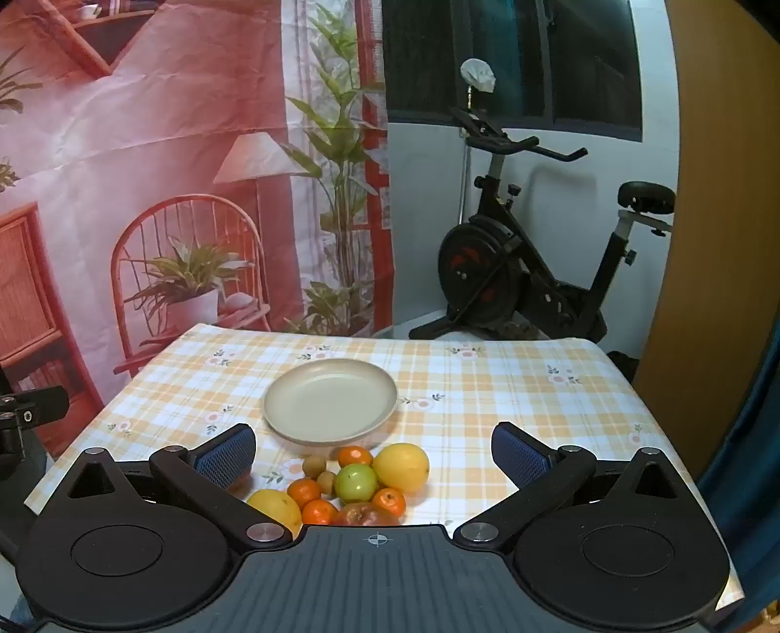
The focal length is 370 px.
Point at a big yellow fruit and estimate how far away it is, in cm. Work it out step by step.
Pixel: (401, 468)
Opposite edges: (376, 456), (428, 477)
Apparent span = √((428 − 376)² + (477 − 456)²) = 56 px
True span ≈ 6.1 cm
Depth = focal length × true span / apparent span = 370 × 6.1 / 56 = 40.3 cm
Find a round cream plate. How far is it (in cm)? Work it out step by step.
Pixel: (330, 402)
Opposite edges: (262, 407), (397, 398)
Apparent span = √((397 − 262)² + (407 − 398)²) = 135 px
True span ≈ 19.7 cm
Depth = focal length × true span / apparent span = 370 × 19.7 / 135 = 54.0 cm
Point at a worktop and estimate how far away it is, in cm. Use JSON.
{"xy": [512, 390], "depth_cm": 54.6}
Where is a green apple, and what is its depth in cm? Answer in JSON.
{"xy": [357, 483], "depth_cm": 36.6}
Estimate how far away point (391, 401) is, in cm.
51.7
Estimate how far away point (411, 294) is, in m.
1.800
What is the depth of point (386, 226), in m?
1.215
